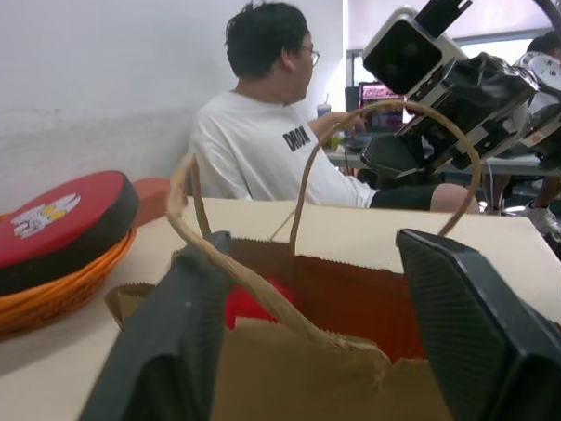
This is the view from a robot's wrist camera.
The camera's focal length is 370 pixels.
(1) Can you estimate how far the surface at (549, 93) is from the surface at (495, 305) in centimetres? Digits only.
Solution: 29.6
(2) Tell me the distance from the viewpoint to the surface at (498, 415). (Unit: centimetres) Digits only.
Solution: 6.4
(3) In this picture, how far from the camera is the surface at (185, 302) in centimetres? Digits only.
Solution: 6.7
